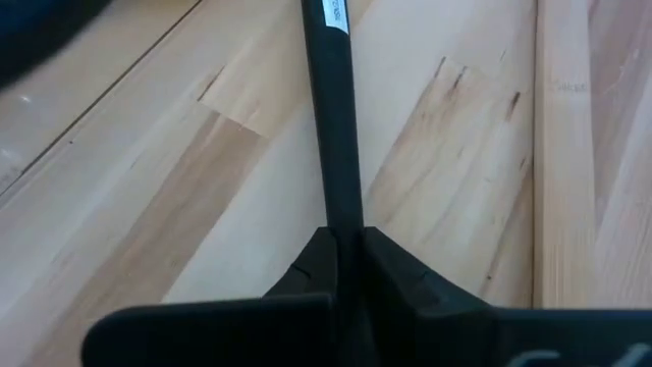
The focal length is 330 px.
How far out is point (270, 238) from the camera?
109 millimetres

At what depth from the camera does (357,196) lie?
0.333 feet

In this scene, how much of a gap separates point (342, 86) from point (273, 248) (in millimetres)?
56

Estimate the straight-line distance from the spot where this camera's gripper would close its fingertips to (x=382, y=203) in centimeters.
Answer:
1.6

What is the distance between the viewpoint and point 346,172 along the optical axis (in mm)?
101

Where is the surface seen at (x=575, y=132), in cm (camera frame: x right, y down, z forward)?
(9.0, -2.0, 12.0)

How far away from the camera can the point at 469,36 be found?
5.18 inches

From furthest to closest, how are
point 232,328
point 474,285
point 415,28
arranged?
1. point 415,28
2. point 474,285
3. point 232,328

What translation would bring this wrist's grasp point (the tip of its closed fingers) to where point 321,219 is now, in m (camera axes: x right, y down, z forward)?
(-0.012, -0.008, 0.001)

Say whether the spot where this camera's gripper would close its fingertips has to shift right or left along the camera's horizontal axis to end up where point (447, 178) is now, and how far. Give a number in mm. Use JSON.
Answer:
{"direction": "right", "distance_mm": 32}

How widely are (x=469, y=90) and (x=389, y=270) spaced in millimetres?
86

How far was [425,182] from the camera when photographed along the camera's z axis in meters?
0.116

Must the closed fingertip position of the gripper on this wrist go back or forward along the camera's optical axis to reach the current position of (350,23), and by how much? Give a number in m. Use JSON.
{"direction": "forward", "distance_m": 0.021}

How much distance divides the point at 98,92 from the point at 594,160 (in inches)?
7.23

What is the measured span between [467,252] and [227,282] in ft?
0.260

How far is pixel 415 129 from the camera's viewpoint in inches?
4.74

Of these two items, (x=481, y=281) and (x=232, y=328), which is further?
(x=481, y=281)

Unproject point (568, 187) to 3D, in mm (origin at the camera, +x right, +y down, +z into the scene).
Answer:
(84, 0, 114)

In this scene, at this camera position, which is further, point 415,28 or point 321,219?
point 415,28

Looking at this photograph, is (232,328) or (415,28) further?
(415,28)

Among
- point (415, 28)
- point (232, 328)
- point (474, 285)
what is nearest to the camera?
point (232, 328)

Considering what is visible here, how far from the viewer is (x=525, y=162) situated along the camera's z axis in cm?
11.8

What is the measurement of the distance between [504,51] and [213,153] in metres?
0.119

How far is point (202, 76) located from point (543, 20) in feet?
0.456

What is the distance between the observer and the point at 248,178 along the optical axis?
11.3 centimetres

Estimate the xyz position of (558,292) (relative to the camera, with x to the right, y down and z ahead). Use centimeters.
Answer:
(7.3, 3.4, 10.4)

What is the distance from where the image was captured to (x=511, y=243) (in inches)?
4.38
